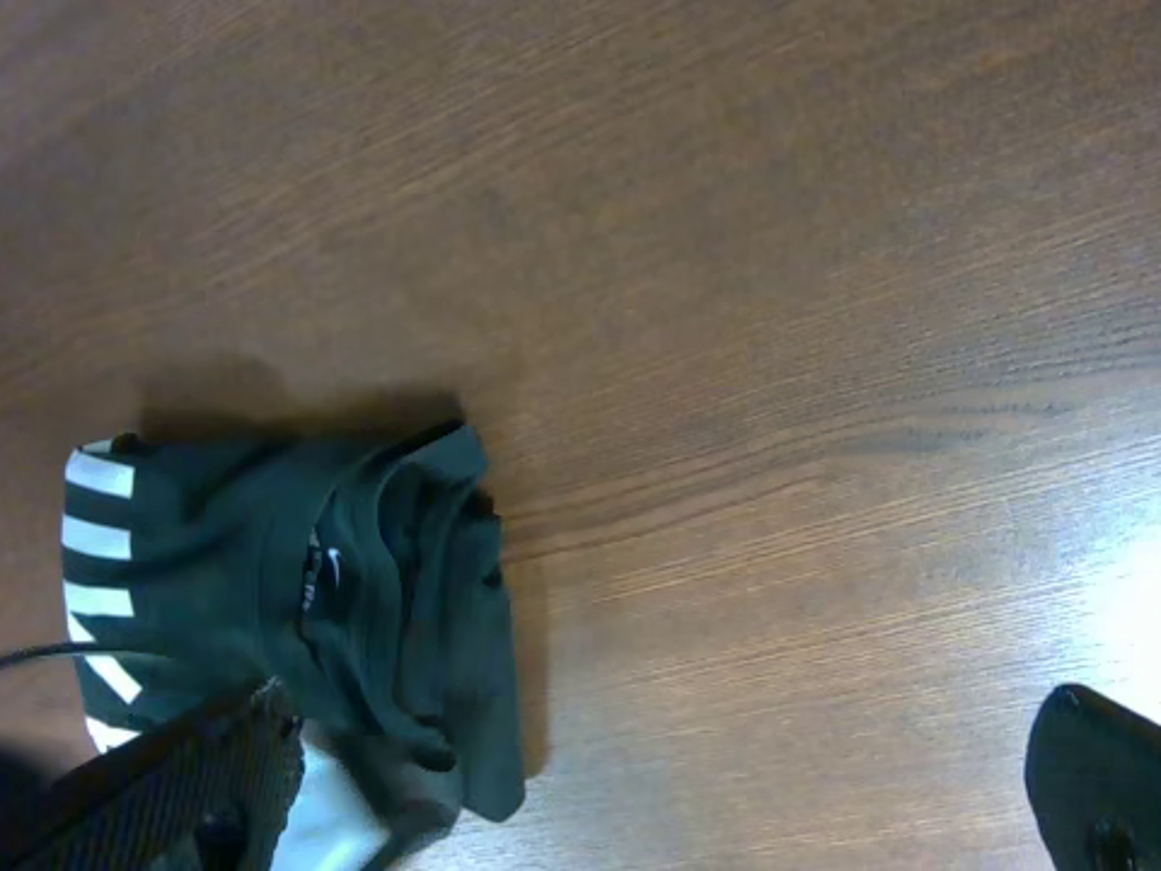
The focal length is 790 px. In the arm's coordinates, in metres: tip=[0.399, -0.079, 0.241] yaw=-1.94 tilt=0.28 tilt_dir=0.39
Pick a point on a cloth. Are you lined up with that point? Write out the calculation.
Cloth: pixel (274, 557)
Where the gripper would land: (779, 384)
Error right in the picture ≈ -0.226 m
Error up in the picture ≈ -0.083 m
Picture right, in the arm's axes = (cos(yaw), sin(yaw)) = (cos(-1.94), sin(-1.94)) = (-0.361, -0.933)
Picture up, in the arm's axes = (-sin(yaw), cos(yaw)) = (0.933, -0.361)
Move = error right × picture right + error up × picture up = -0.226 × (-0.361, -0.933) + (-0.083) × (0.933, -0.361) = (0.004, 0.241) m
Goal = tip + move = (0.399, -0.079) + (0.004, 0.241) = (0.403, 0.162) m
Distance to move = √(0.004² + 0.241²) = 0.241 m
Lined up (within 0.02 m)? 0.241 ≥ 0.02, so no
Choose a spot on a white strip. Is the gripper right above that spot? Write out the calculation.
White strip: pixel (102, 475)
Where the gripper would land: (779, 384)
Error right in the picture ≈ -0.312 m
Error up in the picture ≈ -0.048 m
Picture right, in the arm's axes = (cos(yaw), sin(yaw)) = (cos(-1.94), sin(-1.94)) = (-0.361, -0.933)
Picture up, in the arm's axes = (-sin(yaw), cos(yaw)) = (0.933, -0.361)
Move = error right × picture right + error up × picture up = -0.312 × (-0.361, -0.933) + (-0.048) × (0.933, -0.361) = (0.068, 0.308) m
Goal = tip + move = (0.399, -0.079) + (0.068, 0.308) = (0.467, 0.229) m
Distance to move = √(0.068² + 0.308²) = 0.315 m
Lined up (within 0.02 m)? 0.315 ≥ 0.02, so no
